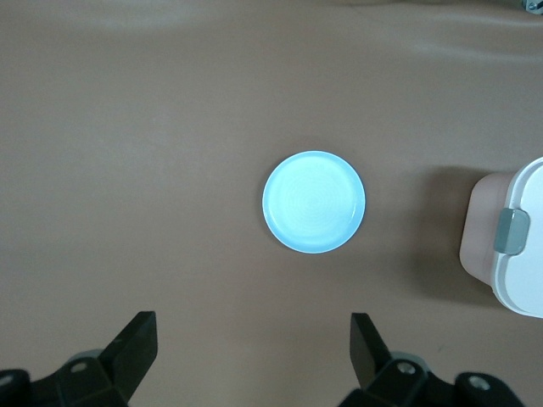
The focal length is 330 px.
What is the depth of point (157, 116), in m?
0.597
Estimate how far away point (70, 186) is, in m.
0.605
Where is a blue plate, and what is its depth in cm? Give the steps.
Position in the image: (314, 199)
Edges: (277, 238), (350, 165)
Apparent size = sqrt((350 - 277)^2 + (238 - 165)^2) = 103 px
Actual size: about 18.6 cm
Depth = focal length * actual size / apparent size = 330 * 18.6 / 103 = 59.6 cm
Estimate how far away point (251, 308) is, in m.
0.628
